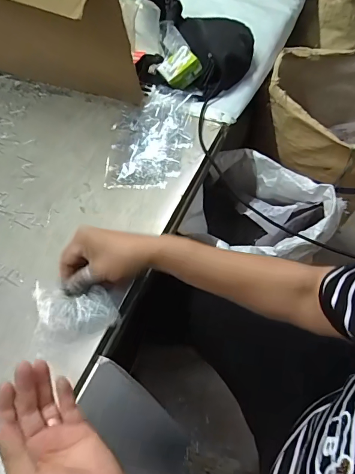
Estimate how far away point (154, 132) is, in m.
0.636
